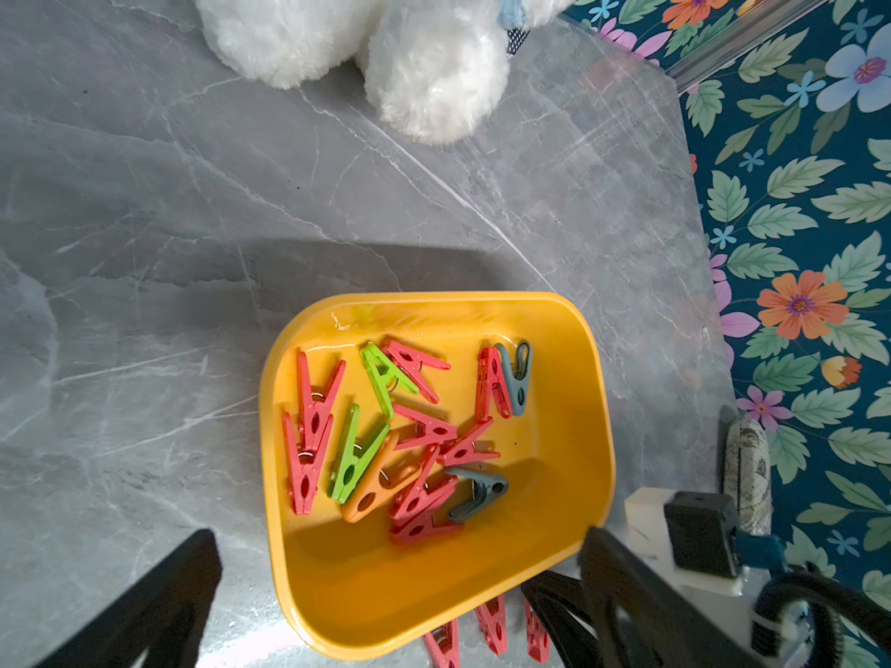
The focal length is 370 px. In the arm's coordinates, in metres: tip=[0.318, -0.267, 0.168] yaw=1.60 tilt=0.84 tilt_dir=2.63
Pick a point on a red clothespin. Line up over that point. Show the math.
Red clothespin: pixel (311, 430)
Going straight down, the gripper lands at: (287, 480)
Error right in the image: about 0.012 m
Error up in the image: about 0.027 m
Image right, in the arm's axes = (cos(yaw), sin(yaw)) = (cos(1.60), sin(1.60)) = (-0.029, 1.000)
Image up, in the arm's axes = (-sin(yaw), cos(yaw)) = (-1.000, -0.029)
Move = error right * image right + error up * image up = 0.012 * (-0.029, 1.000) + 0.027 * (-1.000, -0.029) = (-0.027, 0.011) m
Target = tip + move = (0.318, -0.267) + (-0.027, 0.011) = (0.291, -0.256) m
Distance to move = sqrt((-0.027)^2 + 0.011^2) = 0.029 m
Lined up already (within 0.02 m)? 0.029 >= 0.02, so no
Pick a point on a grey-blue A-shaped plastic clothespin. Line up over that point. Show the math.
Grey-blue A-shaped plastic clothespin: pixel (489, 483)
Going straight down, the gripper lands at: (287, 480)
Error right in the image: about 0.146 m
Error up in the image: about -0.011 m
Image right, in the arm's axes = (cos(yaw), sin(yaw)) = (cos(1.60), sin(1.60)) = (-0.029, 1.000)
Image up, in the arm's axes = (-sin(yaw), cos(yaw)) = (-1.000, -0.029)
Move = error right * image right + error up * image up = 0.146 * (-0.029, 1.000) + (-0.011) * (-1.000, -0.029) = (0.007, 0.146) m
Target = tip + move = (0.318, -0.267) + (0.007, 0.146) = (0.325, -0.121) m
Distance to move = sqrt(0.007^2 + 0.146^2) = 0.146 m
Lined up already (within 0.02 m)? 0.146 >= 0.02, so no
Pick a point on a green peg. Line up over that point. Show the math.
Green peg: pixel (352, 465)
Going straight down, the gripper lands at: (287, 480)
Error right in the image: about 0.040 m
Error up in the image: about 0.006 m
Image right, in the arm's axes = (cos(yaw), sin(yaw)) = (cos(1.60), sin(1.60)) = (-0.029, 1.000)
Image up, in the arm's axes = (-sin(yaw), cos(yaw)) = (-1.000, -0.029)
Move = error right * image right + error up * image up = 0.040 * (-0.029, 1.000) + 0.006 * (-1.000, -0.029) = (-0.007, 0.040) m
Target = tip + move = (0.318, -0.267) + (-0.007, 0.040) = (0.311, -0.227) m
Distance to move = sqrt((-0.007)^2 + 0.040^2) = 0.041 m
Lined up already (within 0.02 m)? 0.041 >= 0.02, so no
